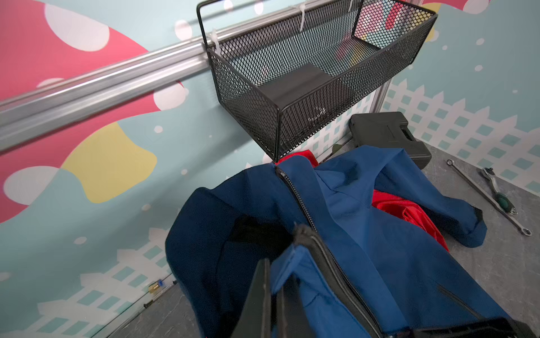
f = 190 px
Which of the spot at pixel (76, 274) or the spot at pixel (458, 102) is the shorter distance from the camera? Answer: the spot at pixel (76, 274)
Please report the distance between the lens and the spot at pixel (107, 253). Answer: around 34.2 centimetres
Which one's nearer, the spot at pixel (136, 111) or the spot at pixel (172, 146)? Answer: the spot at pixel (136, 111)
